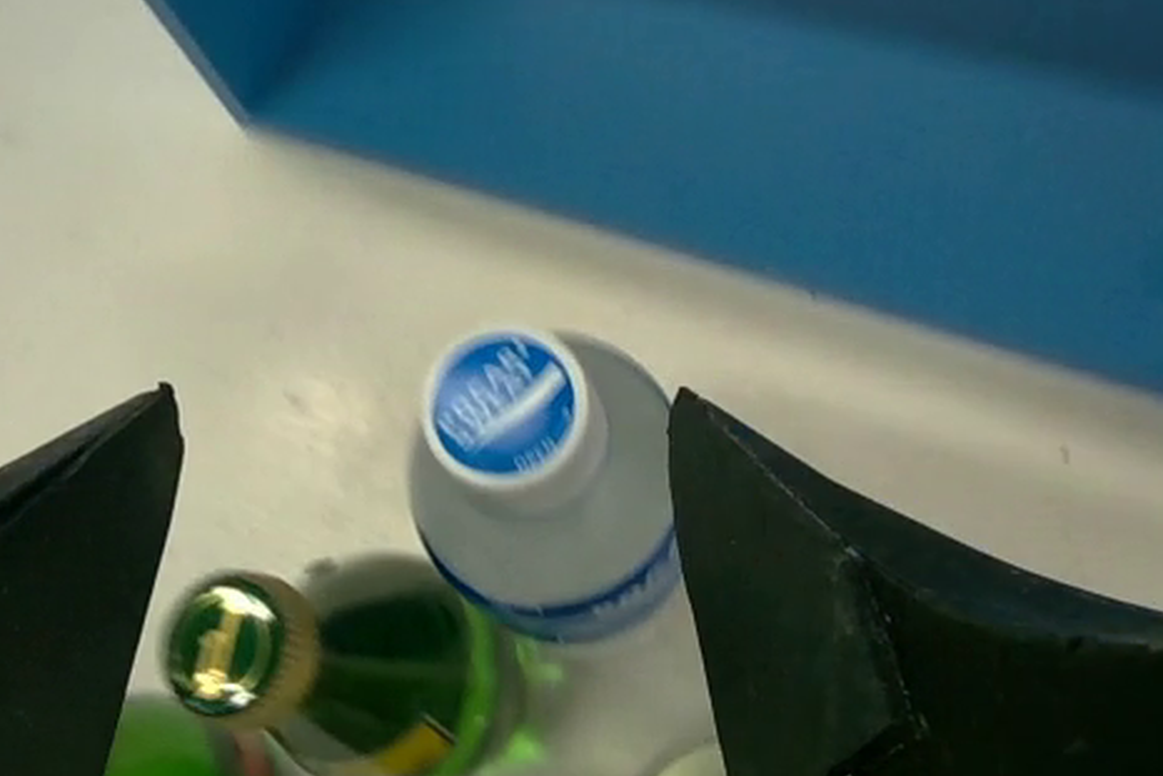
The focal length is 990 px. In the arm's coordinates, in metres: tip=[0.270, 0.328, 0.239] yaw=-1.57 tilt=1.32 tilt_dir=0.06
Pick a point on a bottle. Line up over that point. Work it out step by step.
Bottle: at (542, 505)
Going straight down, the gripper lands at: (452, 454)
Error right in the picture ~ 0.012 m
Error up in the picture ~ -0.006 m
Picture right, in the arm's axes = (cos(yaw), sin(yaw)) = (cos(-1.57), sin(-1.57)) = (0.001, -1.000)
Picture up, in the arm's axes = (-sin(yaw), cos(yaw)) = (1.000, 0.001)
Move = error right * picture right + error up * picture up = 0.012 * (0.001, -1.000) + (-0.006) * (1.000, 0.001) = (-0.006, -0.012) m
Goal = tip + move = (0.270, 0.328) + (-0.006, -0.012) = (0.264, 0.316) m
Length of the move = sqrt((-0.006)**2 + (-0.012)**2) = 0.013 m
Already lined up (within 0.02 m)? 0.013 < 0.02, so yes
